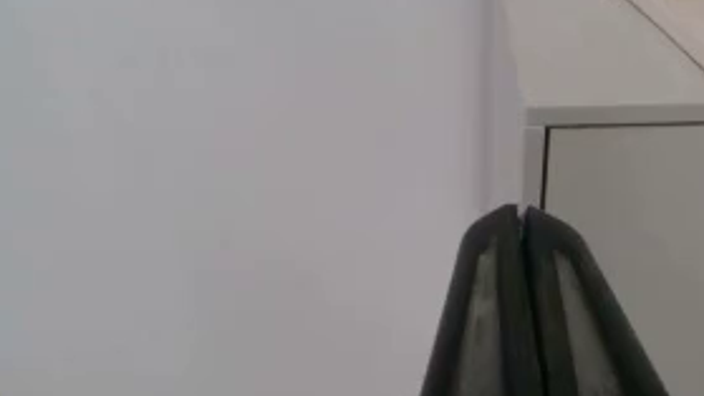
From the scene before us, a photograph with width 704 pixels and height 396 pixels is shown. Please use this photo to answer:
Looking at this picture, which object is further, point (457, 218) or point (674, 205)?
point (457, 218)

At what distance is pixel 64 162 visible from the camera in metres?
0.801

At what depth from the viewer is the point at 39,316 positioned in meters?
0.909

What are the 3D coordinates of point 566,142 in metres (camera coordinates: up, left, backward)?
(0.027, -0.106, -0.403)

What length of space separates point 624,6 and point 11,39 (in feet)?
1.674

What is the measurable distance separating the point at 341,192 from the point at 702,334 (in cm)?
40.4

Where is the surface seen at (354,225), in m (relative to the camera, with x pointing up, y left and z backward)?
(-0.029, -0.002, -0.821)

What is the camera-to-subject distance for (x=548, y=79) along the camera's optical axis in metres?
0.417

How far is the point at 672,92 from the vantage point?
1.307ft

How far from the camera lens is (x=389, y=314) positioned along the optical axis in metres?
0.882

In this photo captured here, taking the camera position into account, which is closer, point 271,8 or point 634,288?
point 634,288

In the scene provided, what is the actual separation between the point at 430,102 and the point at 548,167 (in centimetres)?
34.0

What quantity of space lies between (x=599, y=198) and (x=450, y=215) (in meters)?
0.386

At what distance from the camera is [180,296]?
884mm

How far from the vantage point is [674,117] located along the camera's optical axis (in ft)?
1.291

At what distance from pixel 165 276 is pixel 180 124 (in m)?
0.180

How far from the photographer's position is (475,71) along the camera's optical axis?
28.39 inches

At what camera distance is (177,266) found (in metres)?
0.862

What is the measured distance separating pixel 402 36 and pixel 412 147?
0.349ft

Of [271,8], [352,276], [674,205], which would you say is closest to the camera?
[674,205]

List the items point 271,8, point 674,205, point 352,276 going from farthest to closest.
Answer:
1. point 352,276
2. point 271,8
3. point 674,205

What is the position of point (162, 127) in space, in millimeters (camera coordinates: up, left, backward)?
(61, 169, -774)

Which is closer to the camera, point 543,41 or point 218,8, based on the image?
point 543,41
